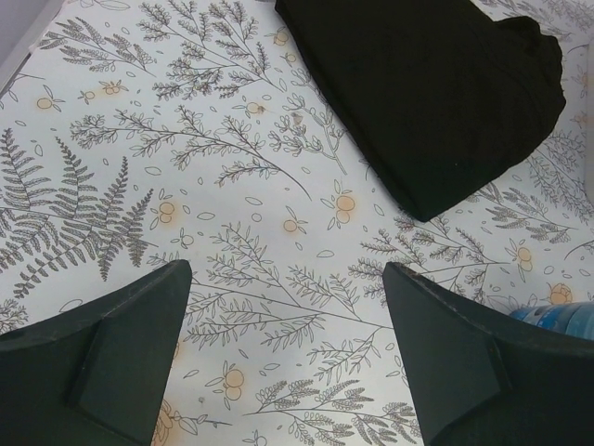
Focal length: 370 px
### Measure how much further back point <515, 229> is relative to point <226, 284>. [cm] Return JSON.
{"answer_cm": 4.8}

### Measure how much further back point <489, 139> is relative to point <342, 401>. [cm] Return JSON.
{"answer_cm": 4.3}

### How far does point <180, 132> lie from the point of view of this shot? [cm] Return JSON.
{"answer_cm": 24.3}

